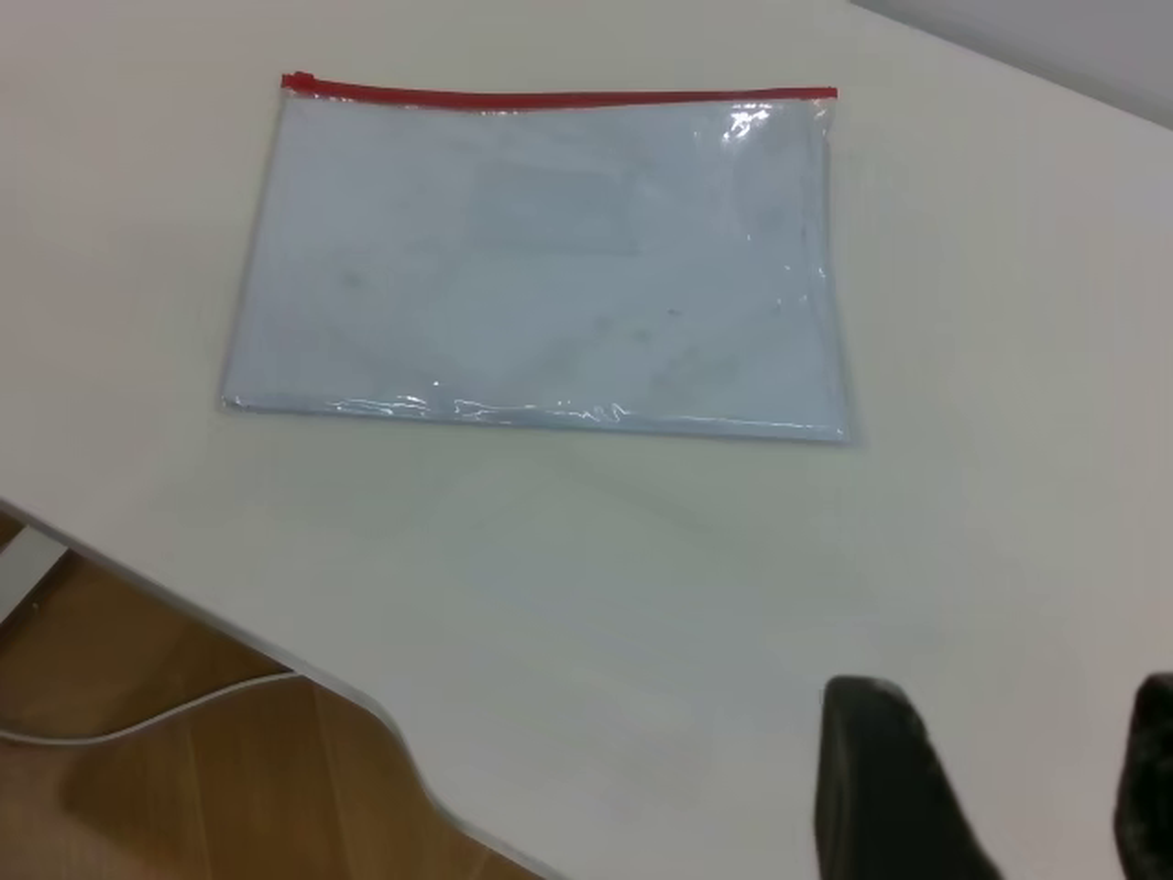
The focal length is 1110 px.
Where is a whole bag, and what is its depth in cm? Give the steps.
Position in the image: (550, 259)
Edges: (251, 249), (830, 265)
Span in the image = √((830 - 251)² + (265 - 249)²) = 579 px
Real span ≈ 31.7 cm
Distance = focal length × real span / span in the image = 1110 × 31.7 / 579 = 60.8 cm
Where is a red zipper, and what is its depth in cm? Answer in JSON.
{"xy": [550, 98], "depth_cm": 67.8}
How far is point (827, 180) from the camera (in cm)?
66.1
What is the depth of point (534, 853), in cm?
45.0
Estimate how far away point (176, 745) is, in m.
1.259
